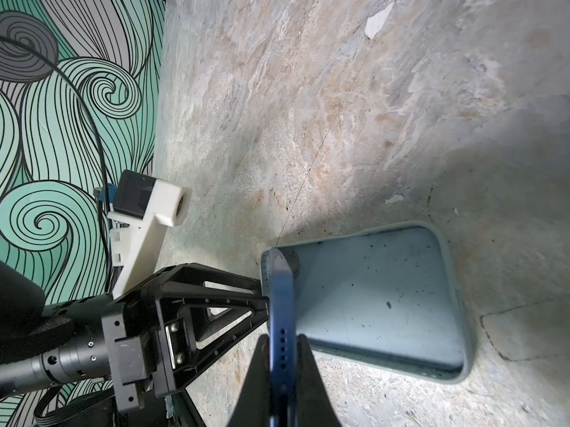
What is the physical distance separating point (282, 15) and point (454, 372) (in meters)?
0.295

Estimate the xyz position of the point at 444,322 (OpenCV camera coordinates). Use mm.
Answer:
(82, 52, 125)

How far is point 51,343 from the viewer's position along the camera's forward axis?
16.3cm

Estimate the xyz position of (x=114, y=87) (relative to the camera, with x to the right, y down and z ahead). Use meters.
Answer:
(-0.397, -0.277, 0.554)

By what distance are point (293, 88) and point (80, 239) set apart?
594mm

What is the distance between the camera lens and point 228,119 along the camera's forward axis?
1.004ft

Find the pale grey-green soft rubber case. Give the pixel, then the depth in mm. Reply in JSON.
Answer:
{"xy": [374, 295], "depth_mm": 152}

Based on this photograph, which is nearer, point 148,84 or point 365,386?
point 365,386

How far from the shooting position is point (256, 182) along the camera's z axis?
0.835 ft

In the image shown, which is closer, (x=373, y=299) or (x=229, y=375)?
(x=373, y=299)

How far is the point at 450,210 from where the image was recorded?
0.125 meters

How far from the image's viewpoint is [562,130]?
3.86 inches

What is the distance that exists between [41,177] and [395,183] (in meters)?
0.665

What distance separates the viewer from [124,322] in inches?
5.78

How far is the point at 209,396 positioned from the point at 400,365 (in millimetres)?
271

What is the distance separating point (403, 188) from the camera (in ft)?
0.470

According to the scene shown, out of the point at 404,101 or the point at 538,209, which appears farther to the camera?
the point at 404,101

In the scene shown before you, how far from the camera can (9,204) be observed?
46.4 cm
